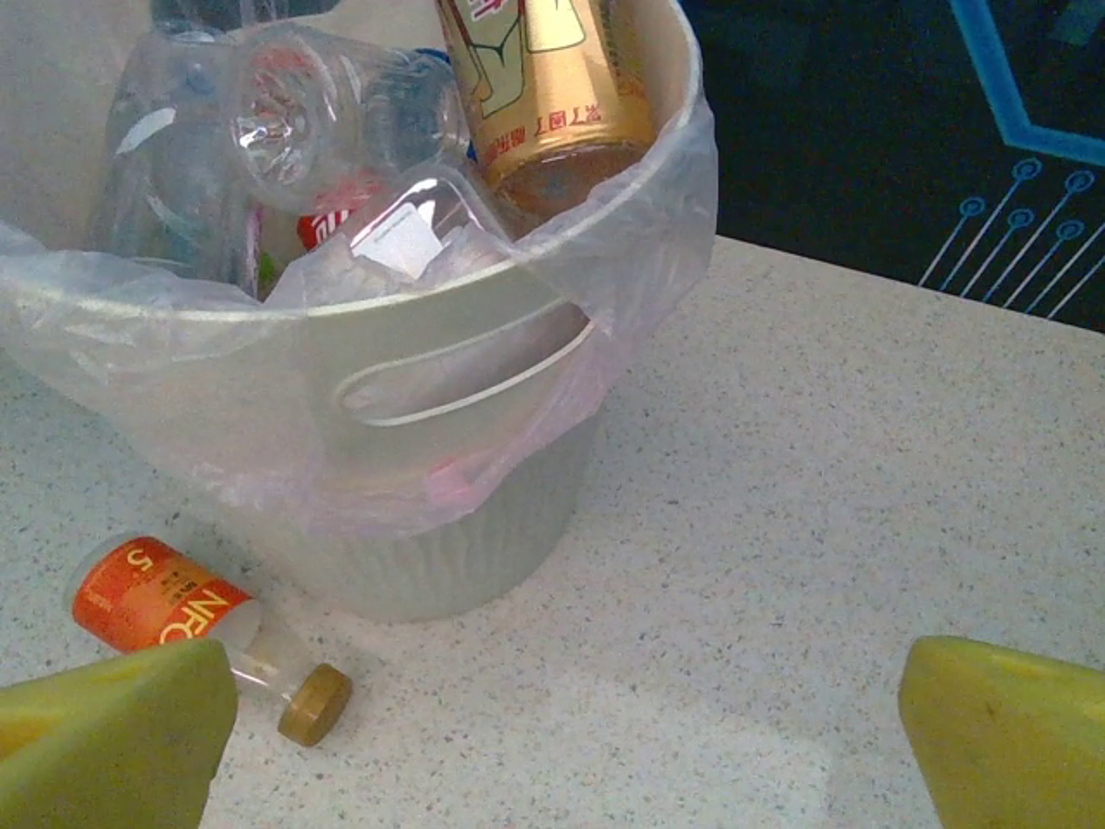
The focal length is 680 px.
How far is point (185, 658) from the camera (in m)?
0.08
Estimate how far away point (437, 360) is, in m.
0.19
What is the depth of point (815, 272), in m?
0.60
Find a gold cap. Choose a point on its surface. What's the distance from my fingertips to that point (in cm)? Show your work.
Where the fingertips would meet: at (565, 672), depth ≈ 9.3 cm
Gold cap: at (316, 707), depth ≈ 34.7 cm
Ahead = object depth - fingertip depth = 34.7 - 9.3 = 25.4 cm
Right of the fingertips ≈ -12.4 cm
Down from the fingertips ≈ 11.3 cm
Distance = sqrt(ahead^2 + right^2 + down^2) = sqrt(25.4^2 + (-12.4)^2 + 11.3^2) = 30.4 cm
